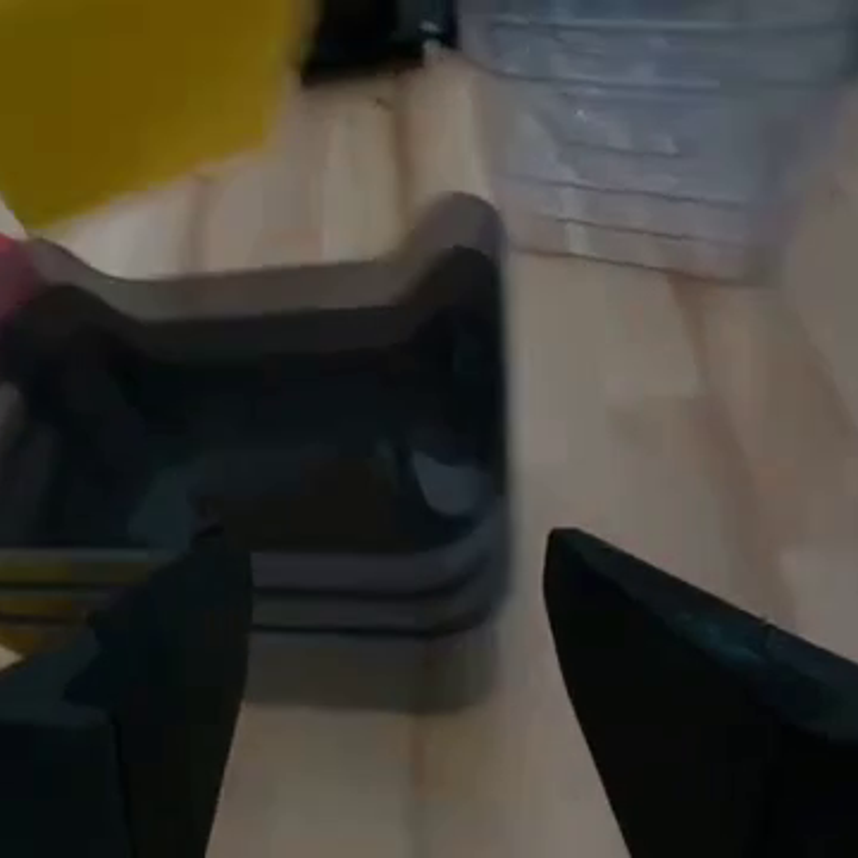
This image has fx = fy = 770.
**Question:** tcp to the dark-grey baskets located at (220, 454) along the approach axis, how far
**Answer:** 0.240m

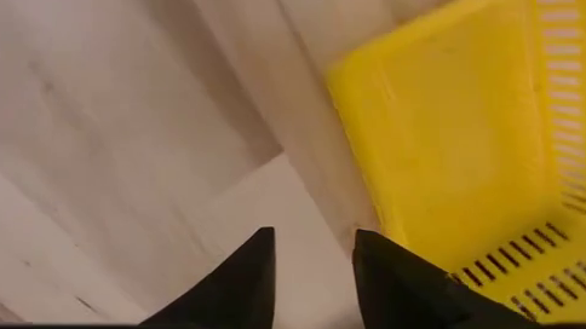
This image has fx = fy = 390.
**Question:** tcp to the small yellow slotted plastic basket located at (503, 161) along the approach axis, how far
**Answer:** 0.084m

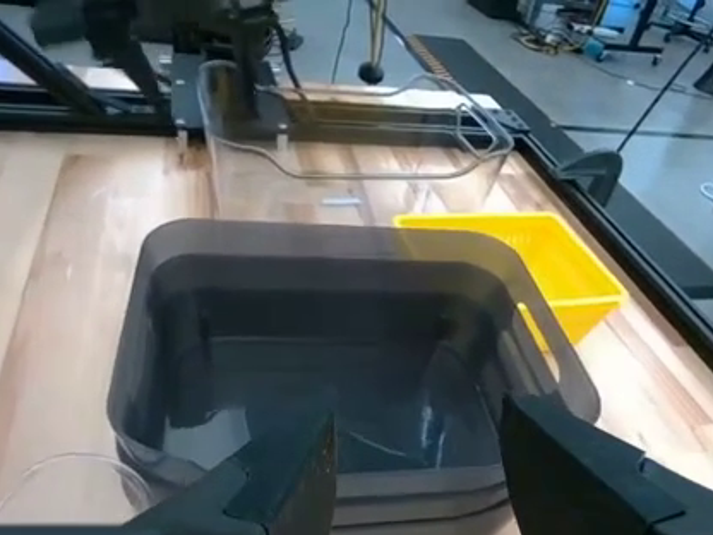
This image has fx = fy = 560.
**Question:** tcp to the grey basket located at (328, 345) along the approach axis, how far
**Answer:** 0.227m

